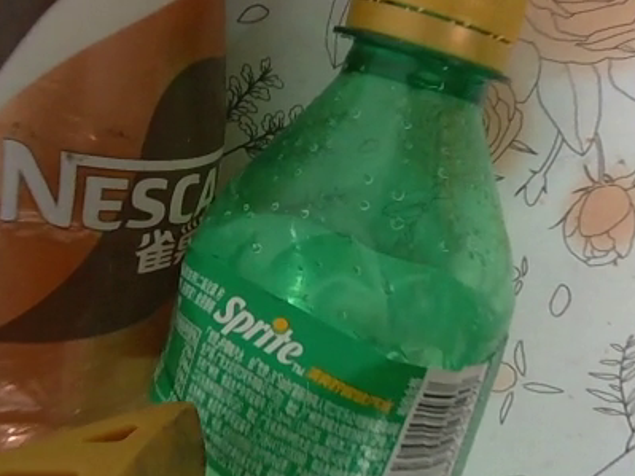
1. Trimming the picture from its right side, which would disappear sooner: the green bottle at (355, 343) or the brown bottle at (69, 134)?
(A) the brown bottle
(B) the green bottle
(B)
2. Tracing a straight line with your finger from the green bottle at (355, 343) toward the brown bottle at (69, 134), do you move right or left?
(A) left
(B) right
(A)
